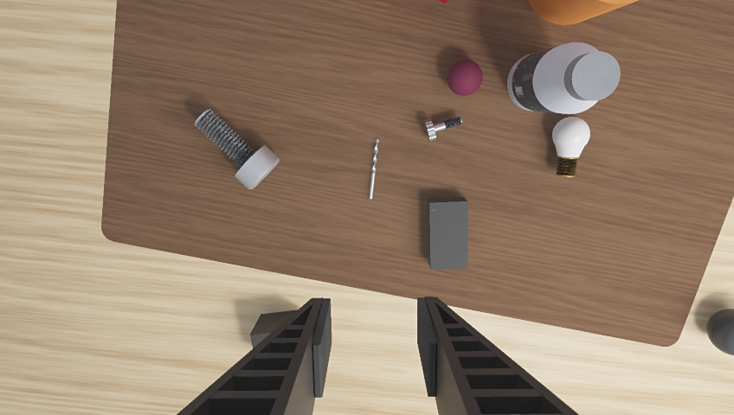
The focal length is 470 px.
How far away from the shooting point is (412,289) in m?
0.456

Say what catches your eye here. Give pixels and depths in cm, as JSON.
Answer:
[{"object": "ball", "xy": [464, 77], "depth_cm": 38.2}, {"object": "bolt", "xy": [440, 126], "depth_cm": 40.7}, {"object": "bulb", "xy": [569, 143], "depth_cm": 39.5}, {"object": "block", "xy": [447, 233], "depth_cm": 42.3}, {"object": "bottle", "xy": [563, 79], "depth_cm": 31.2}]

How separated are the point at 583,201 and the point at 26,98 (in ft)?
1.679

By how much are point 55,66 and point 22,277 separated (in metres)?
0.209

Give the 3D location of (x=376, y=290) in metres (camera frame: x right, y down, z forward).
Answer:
(0.009, 0.081, 0.457)

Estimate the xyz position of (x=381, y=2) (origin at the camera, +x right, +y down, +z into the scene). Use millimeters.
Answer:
(12, -173, 398)

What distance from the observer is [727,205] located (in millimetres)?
431

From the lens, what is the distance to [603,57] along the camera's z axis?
0.294m

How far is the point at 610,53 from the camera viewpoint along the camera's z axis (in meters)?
0.403

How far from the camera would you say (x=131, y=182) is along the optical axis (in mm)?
438

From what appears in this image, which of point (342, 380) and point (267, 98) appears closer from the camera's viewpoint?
point (267, 98)

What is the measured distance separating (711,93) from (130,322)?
578 millimetres

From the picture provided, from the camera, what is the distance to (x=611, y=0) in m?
0.310

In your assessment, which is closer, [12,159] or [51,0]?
[51,0]

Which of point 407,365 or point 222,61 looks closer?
point 222,61

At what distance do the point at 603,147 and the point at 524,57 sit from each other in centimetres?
11.0

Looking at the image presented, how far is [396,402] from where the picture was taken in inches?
19.07

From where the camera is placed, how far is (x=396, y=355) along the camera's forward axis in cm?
47.2
